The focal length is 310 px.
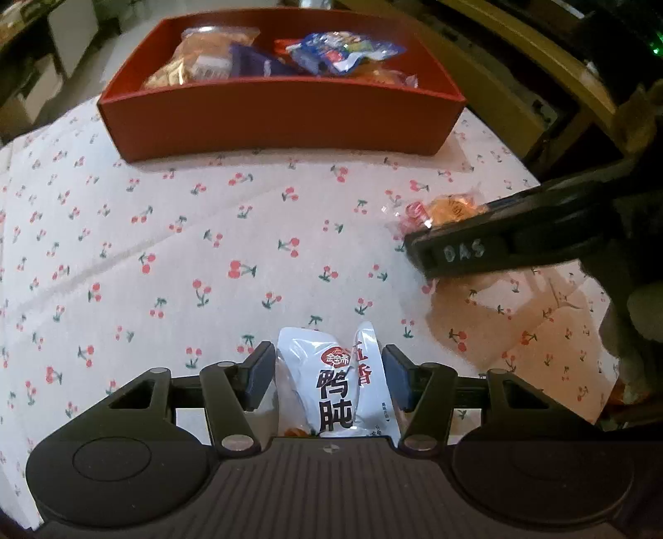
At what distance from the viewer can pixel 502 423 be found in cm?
6.1

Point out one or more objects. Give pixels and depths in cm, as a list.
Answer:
- white pouch (328, 382): 14.4 cm
- cherry-print tablecloth (175, 249): 18.8 cm

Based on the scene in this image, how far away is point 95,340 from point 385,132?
0.263 metres

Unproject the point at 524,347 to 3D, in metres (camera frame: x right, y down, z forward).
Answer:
(0.147, 0.051, 0.199)

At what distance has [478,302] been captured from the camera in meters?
0.208

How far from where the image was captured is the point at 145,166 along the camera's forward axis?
212 millimetres

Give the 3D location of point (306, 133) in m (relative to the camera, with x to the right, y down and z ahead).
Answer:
(-0.020, -0.115, 0.224)

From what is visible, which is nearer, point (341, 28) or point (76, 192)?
point (76, 192)

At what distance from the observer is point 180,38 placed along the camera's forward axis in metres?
0.245

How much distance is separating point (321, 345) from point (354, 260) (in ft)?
0.235

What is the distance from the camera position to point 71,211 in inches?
7.32

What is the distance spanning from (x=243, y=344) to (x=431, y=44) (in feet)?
1.554

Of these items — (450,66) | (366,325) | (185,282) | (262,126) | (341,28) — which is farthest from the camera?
(450,66)

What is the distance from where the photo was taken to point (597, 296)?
0.236 metres

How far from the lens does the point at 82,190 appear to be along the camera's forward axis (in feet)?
0.640

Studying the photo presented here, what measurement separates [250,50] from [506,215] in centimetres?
27.0

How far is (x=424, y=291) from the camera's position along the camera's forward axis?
0.204 meters

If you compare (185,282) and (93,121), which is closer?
(185,282)
